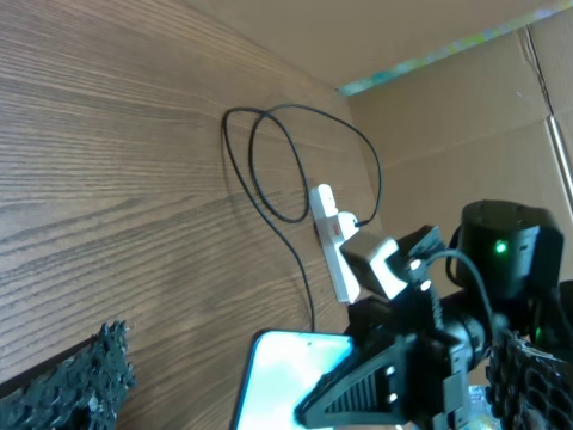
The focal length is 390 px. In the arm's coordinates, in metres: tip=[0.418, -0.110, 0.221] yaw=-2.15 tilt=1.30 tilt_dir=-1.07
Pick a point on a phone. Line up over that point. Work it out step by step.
Phone: at (291, 357)
Where the gripper would land: left of the image
Offset right in the image ≈ 0.124 m
Offset up in the image ≈ 0.031 m
Image right, in the arm's axes = (cos(yaw), sin(yaw)) = (cos(-2.15), sin(-2.15)) = (-0.547, -0.837)
Image up, in the arm's axes = (-sin(yaw), cos(yaw)) = (0.837, -0.547)
Move = offset right × image right + offset up × image up = 0.124 × (-0.547, -0.837) + 0.031 × (0.837, -0.547) = (-0.042, -0.121) m
Goal = tip + move = (0.418, -0.110) + (-0.042, -0.121) = (0.376, -0.231) m
Distance to move = √((-0.042)² + (-0.121)²) = 0.128 m
Lined up before moving (within 0.02 m)? 0.128 ≥ 0.02, so no
